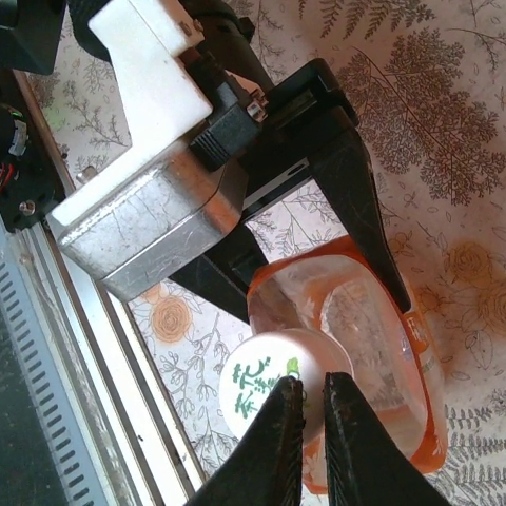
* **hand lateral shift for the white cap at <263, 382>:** Left: 12 mm
